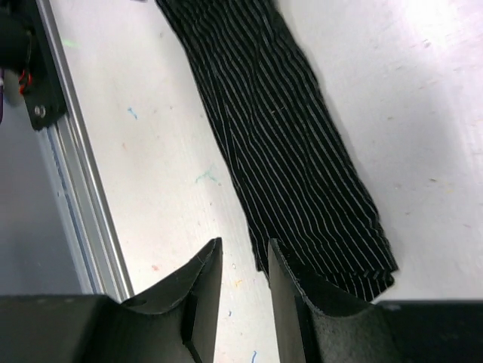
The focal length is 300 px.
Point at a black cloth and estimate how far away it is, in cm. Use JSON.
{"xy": [304, 197], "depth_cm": 21.1}
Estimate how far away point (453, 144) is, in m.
0.166
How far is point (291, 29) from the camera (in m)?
0.205
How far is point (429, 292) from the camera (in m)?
0.181
